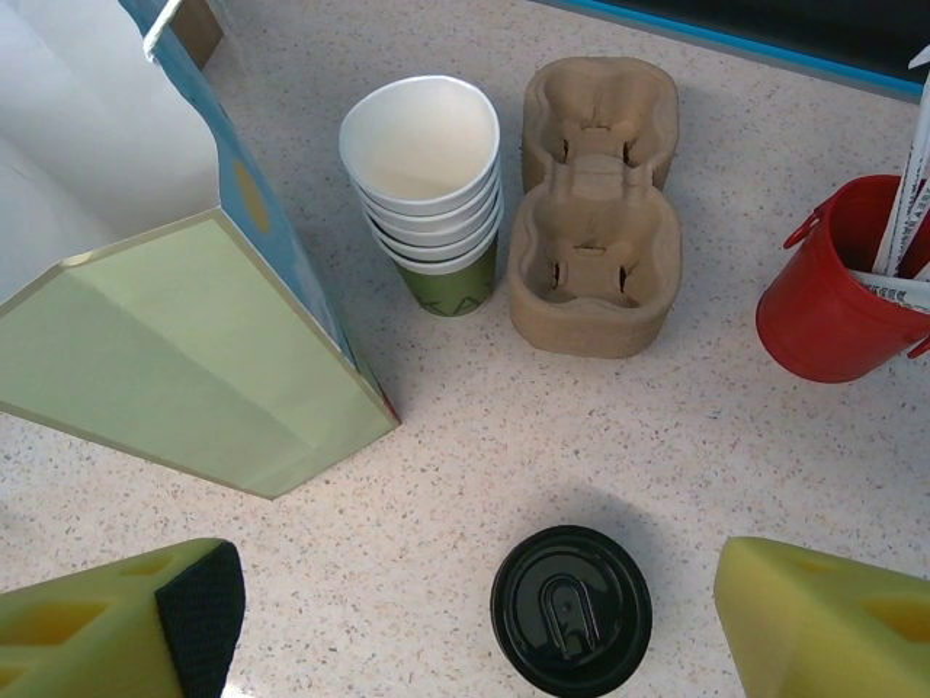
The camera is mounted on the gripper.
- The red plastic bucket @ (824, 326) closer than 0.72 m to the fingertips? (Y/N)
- Y
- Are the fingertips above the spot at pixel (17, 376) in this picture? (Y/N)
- N
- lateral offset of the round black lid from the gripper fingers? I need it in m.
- 0.058 m to the right
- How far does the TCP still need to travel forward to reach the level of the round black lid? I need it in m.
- 0.168 m
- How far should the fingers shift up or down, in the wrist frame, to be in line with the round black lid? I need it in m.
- 0.201 m down
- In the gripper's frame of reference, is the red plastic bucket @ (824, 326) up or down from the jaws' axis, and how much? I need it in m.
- 0.069 m down
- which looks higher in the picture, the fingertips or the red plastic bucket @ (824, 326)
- the red plastic bucket @ (824, 326)
